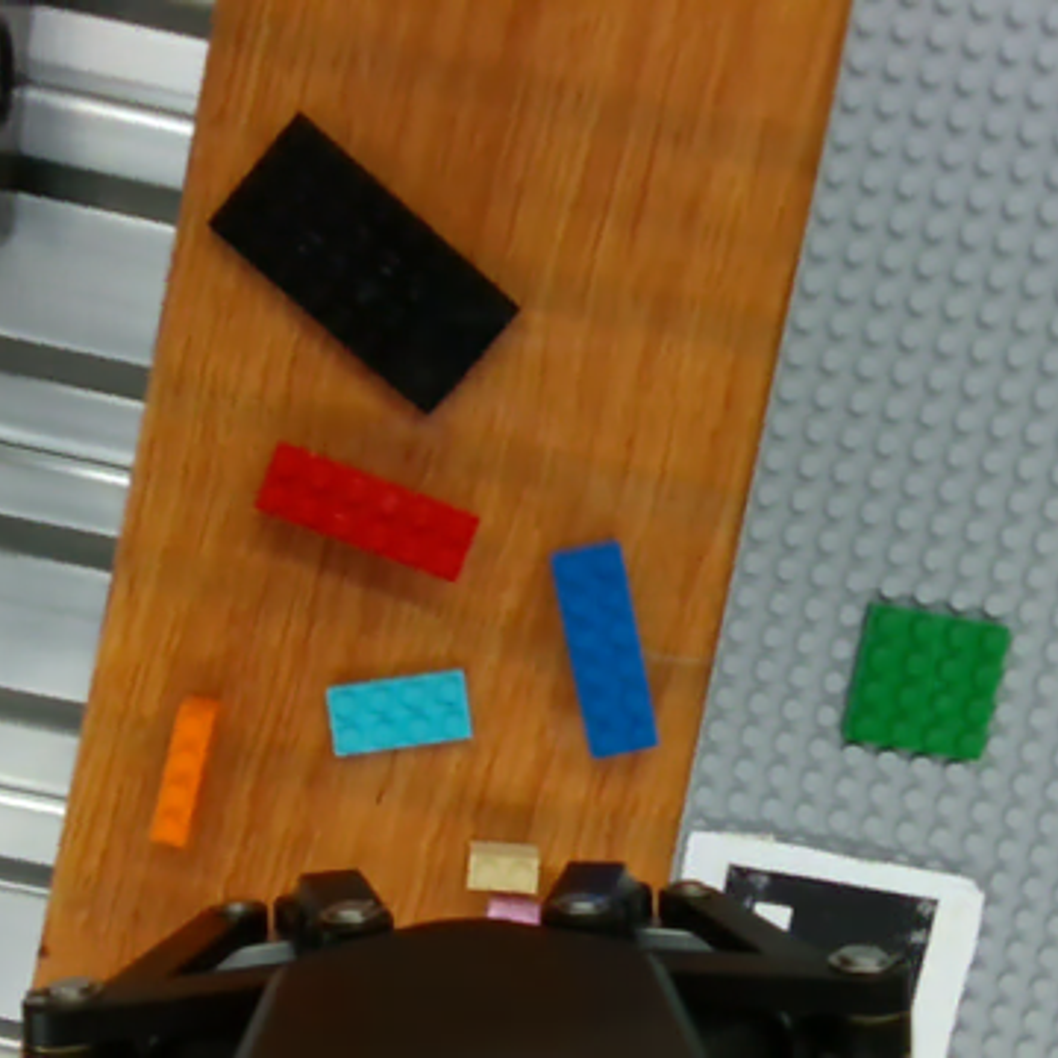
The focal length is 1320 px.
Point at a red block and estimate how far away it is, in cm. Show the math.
Location: (336, 501)
Edge pixels: (269, 475), (467, 549)
Size in pixels = sqrt((467 - 269)^2 + (549 - 475)^2) = 211 px
Real size ≈ 4.7 cm
Depth = focal length * real size / size in pixels = 1320 * 4.7 / 211 = 29.4 cm
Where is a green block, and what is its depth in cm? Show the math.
Location: (930, 659)
Edge pixels: (856, 670), (995, 695)
Size in pixels = sqrt((995 - 856)^2 + (695 - 670)^2) = 141 px
Real size ≈ 3.2 cm
Depth = focal length * real size / size in pixels = 1320 * 3.2 / 141 = 30.0 cm
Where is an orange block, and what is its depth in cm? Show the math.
Location: (192, 724)
Edge pixels: (166, 845), (200, 701)
Size in pixels = sqrt((200 - 166)^2 + (845 - 701)^2) = 148 px
Real size ≈ 3.4 cm
Depth = focal length * real size / size in pixels = 1320 * 3.4 / 148 = 30.3 cm
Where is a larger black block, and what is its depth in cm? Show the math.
Location: (318, 224)
Edge pixels: (253, 168), (474, 363)
Size in pixels = sqrt((474 - 253)^2 + (363 - 168)^2) = 295 px
Real size ≈ 6.3 cm
Depth = focal length * real size / size in pixels = 1320 * 6.3 / 295 = 28.2 cm
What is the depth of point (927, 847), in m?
0.313
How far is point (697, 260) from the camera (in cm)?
29.5
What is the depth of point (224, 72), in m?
0.288
